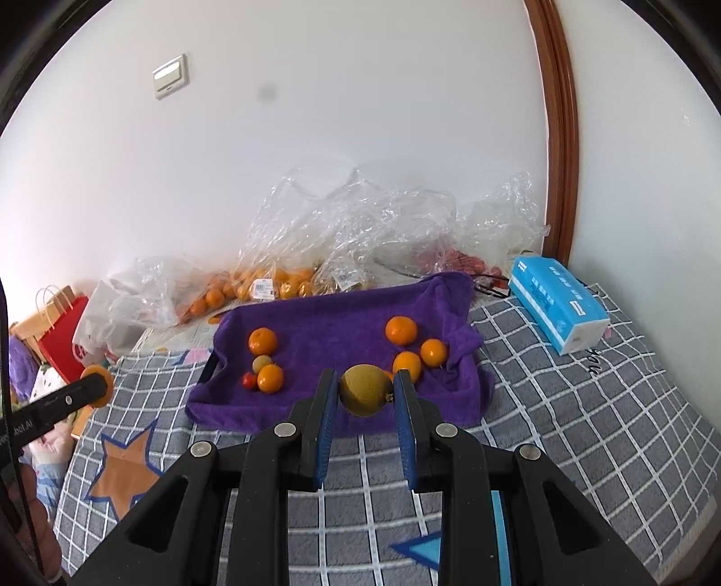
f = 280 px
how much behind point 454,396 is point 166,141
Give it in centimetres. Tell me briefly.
Point 166,141 is farther by 14.6 centimetres.
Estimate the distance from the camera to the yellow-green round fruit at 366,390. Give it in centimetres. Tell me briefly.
Estimated at 11.3 centimetres.
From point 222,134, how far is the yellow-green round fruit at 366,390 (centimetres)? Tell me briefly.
Looks like 54.5 centimetres.
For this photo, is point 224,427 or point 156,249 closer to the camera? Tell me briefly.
Closer: point 224,427
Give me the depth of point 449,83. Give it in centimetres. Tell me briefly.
It's 37.8 centimetres away.
